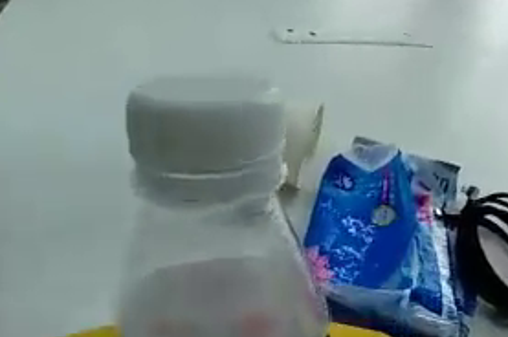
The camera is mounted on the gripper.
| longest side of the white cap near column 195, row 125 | 3 centimeters |
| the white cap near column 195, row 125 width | 2 centimeters |
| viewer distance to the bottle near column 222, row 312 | 8 centimeters |
